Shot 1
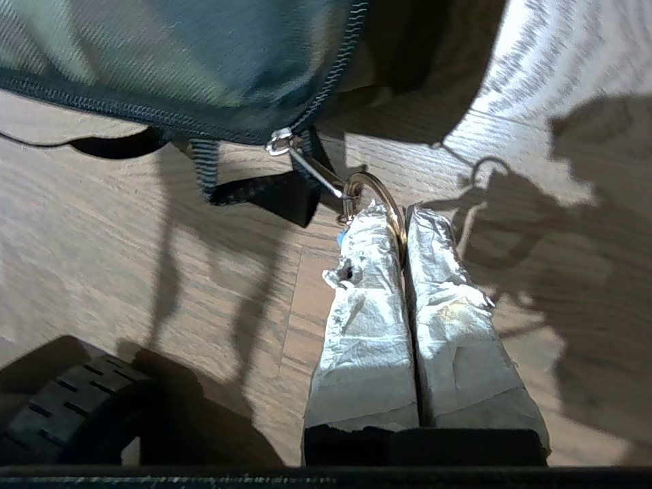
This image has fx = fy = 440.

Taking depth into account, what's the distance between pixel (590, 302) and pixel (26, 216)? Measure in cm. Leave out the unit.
52.9
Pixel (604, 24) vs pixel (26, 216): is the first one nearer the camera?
Yes
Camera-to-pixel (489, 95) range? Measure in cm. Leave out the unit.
26.6
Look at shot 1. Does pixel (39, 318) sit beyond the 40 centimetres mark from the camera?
Yes
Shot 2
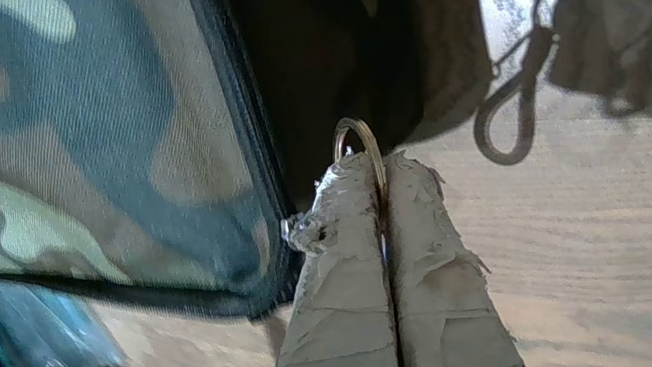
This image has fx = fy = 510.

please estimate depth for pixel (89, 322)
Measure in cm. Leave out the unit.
66.9
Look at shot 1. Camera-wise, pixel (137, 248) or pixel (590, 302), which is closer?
pixel (590, 302)
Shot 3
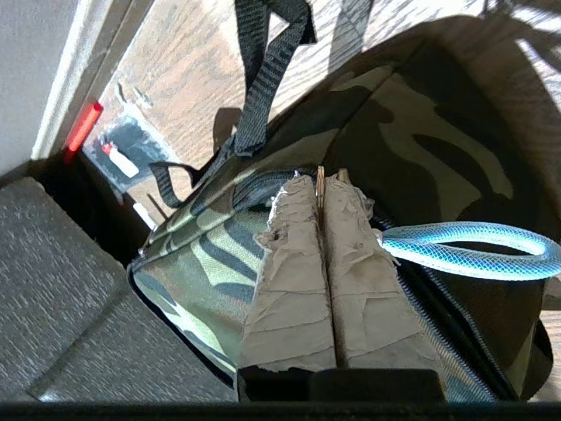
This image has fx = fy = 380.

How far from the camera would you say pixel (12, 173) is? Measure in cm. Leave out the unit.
61.3
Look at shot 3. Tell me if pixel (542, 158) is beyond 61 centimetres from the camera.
No
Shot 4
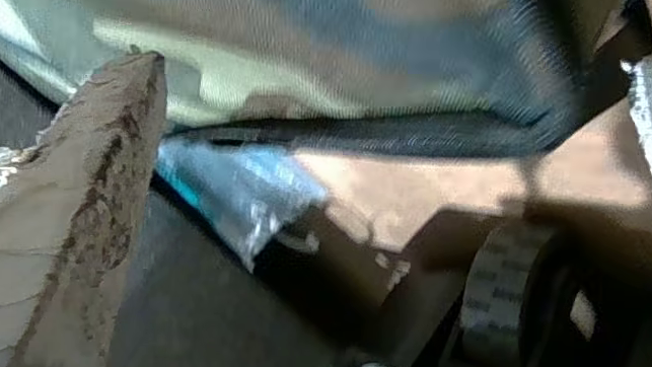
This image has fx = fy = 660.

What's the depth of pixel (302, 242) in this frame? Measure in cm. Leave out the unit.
96.7
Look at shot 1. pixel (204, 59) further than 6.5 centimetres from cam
Yes
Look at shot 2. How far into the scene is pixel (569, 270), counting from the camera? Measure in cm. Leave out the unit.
32.7
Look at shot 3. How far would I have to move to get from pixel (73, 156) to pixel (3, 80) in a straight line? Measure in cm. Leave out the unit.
36.5
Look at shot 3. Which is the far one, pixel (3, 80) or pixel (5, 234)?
pixel (5, 234)
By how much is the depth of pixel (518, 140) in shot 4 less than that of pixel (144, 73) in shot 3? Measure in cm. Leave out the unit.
26.8
